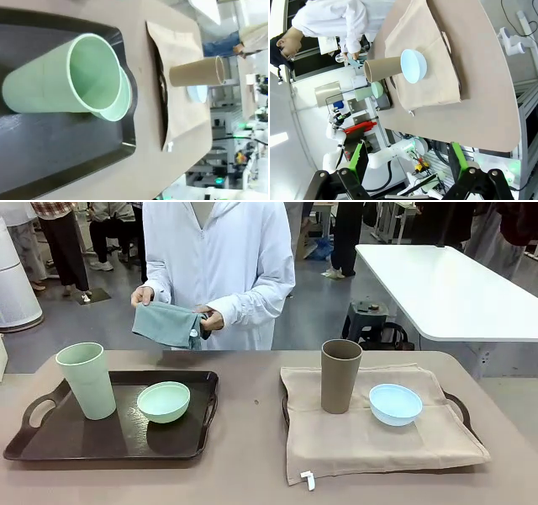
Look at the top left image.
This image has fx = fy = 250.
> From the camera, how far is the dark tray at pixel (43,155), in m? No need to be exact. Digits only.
0.39
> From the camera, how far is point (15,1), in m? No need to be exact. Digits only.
0.37
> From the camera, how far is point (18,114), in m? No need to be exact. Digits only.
0.36
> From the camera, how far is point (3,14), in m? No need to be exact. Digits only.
0.33
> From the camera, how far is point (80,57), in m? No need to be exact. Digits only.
0.32
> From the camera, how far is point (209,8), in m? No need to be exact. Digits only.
1.45
